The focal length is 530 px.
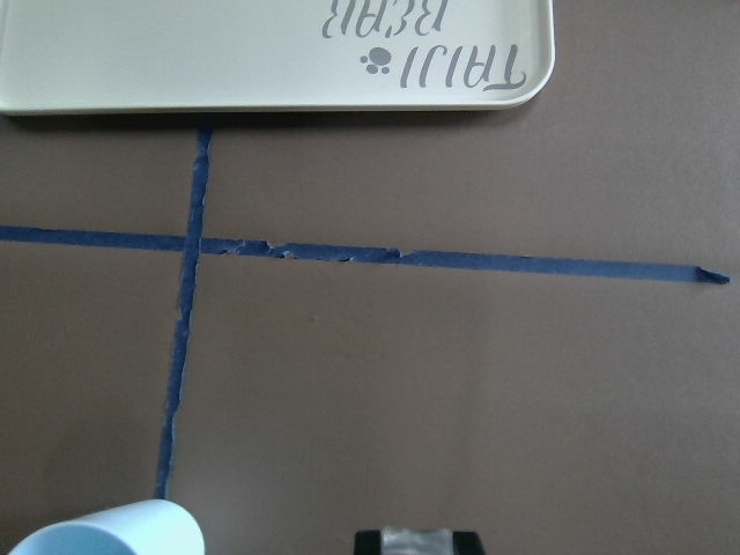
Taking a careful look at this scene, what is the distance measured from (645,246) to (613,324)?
0.051 meters

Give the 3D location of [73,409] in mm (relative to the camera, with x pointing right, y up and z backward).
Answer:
(-180, -81, -323)

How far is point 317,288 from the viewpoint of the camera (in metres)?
0.325

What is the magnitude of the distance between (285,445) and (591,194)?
23.7 centimetres

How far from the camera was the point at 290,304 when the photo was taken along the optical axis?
1.065 feet

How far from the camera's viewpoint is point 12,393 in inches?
12.86

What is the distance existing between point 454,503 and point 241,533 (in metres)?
0.123

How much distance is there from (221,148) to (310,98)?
0.214 feet

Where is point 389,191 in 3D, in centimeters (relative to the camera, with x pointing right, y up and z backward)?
(1.1, 5.2, -33.2)

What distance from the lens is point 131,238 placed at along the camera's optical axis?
0.337 m

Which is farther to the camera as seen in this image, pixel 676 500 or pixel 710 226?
pixel 710 226

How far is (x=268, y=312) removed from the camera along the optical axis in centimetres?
32.5

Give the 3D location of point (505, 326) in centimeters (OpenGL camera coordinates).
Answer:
(7.9, -3.0, -31.5)

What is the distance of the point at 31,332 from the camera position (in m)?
0.332

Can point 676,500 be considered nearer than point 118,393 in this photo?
Yes

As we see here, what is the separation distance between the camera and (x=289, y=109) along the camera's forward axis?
338mm

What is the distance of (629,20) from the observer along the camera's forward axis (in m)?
0.341

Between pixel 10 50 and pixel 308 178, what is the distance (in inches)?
8.90

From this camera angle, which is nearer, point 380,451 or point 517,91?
point 380,451

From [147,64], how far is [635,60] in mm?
315

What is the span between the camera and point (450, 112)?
33.7 centimetres
